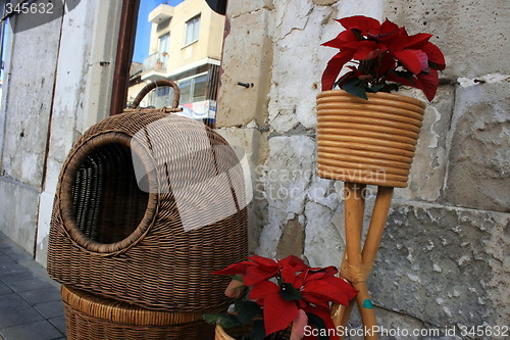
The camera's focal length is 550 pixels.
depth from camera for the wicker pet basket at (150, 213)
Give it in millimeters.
Roughly 1292 mm.
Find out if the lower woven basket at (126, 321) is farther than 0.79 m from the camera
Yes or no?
Yes.
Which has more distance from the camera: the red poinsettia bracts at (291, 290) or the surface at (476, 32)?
The surface at (476, 32).
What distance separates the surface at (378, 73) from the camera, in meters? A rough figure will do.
Roughly 1.06 m.
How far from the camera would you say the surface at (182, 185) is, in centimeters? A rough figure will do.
Roughly 131 cm.
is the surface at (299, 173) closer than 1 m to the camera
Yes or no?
No.
